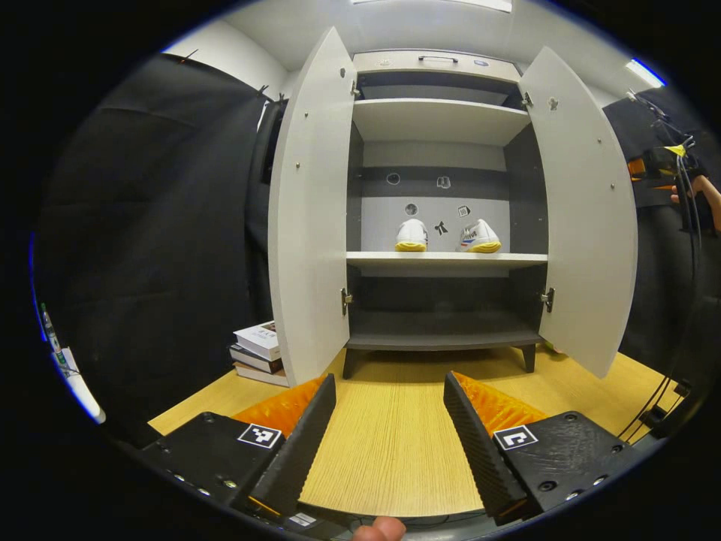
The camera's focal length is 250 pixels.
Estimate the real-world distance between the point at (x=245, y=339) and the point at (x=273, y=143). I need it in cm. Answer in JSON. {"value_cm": 80.8}
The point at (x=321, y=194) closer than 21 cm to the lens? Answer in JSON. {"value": false}
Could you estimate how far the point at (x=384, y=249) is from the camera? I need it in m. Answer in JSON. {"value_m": 0.716}
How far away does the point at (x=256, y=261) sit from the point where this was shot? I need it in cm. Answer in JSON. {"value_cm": 84.5}
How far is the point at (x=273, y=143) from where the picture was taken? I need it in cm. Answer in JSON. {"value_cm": 79.3}
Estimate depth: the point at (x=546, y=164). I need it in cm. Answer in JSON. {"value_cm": 35.1}
